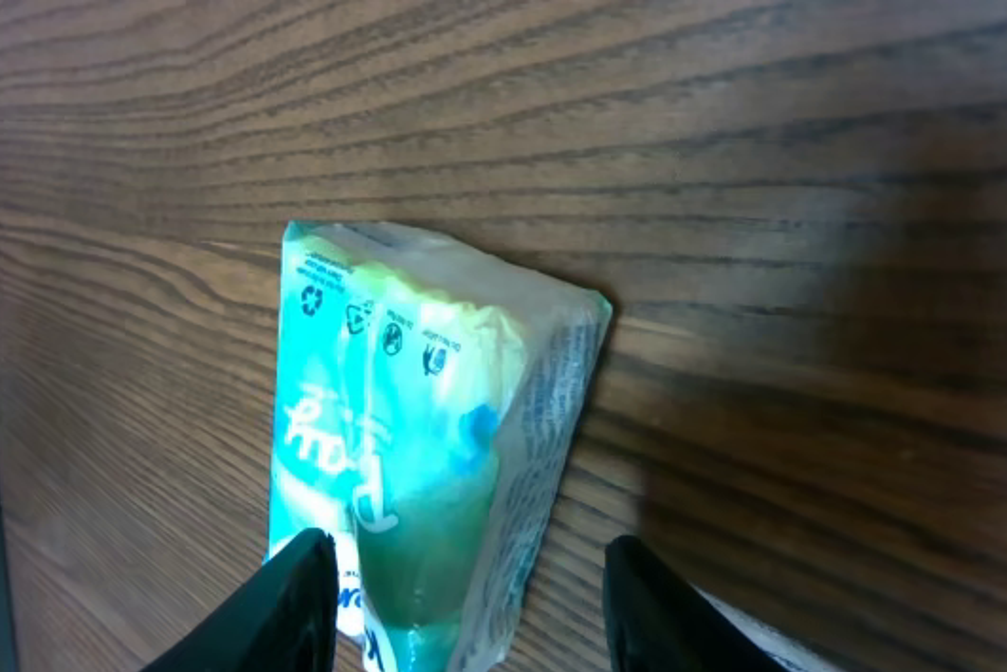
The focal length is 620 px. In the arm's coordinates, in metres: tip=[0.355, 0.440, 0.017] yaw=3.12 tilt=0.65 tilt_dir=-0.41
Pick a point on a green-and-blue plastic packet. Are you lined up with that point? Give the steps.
Green-and-blue plastic packet: at (440, 342)
Going straight down, the gripper lands at: (482, 565)
Gap right in the picture ≈ -0.002 m
Gap up in the picture ≈ 0.035 m
Picture right, in the arm's axes = (cos(yaw), sin(yaw)) = (cos(3.12), sin(3.12)) = (-1.000, 0.022)
Picture up, in the arm's axes = (-sin(yaw), cos(yaw)) = (-0.022, -1.000)
Move = gap right * picture right + gap up * picture up = -0.002 * (-1.000, 0.022) + 0.035 * (-0.022, -1.000) = (0.001, -0.035) m
New position = tip + move = (0.355, 0.440) + (0.001, -0.035) = (0.356, 0.405) m
Distance to move = sqrt(0.001^2 + (-0.035)^2) = 0.035 m
Lined up (within 0.02 m)? 0.035 >= 0.02, so no
